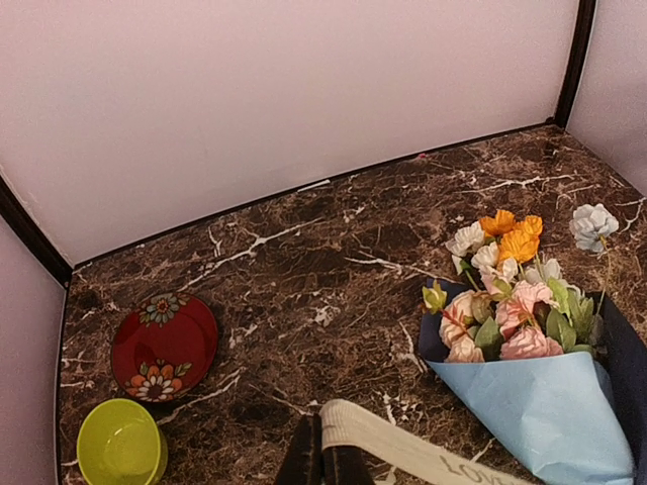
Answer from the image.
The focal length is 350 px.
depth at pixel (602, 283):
39 cm
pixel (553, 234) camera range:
46 cm
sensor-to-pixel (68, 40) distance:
32 cm
